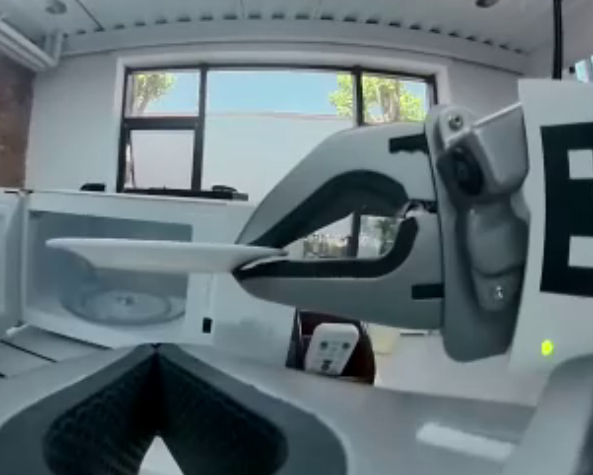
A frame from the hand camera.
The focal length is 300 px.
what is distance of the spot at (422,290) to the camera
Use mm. Approximately 142 millimetres.
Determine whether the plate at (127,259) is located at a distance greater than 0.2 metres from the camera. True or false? False.
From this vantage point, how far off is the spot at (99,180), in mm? 2505 millimetres from the camera.
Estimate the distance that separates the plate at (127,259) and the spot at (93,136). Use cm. Estimated: 318 centimetres.
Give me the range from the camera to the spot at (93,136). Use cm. It's roughly 241 centimetres from the lens.
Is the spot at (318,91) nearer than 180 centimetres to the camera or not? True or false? False.
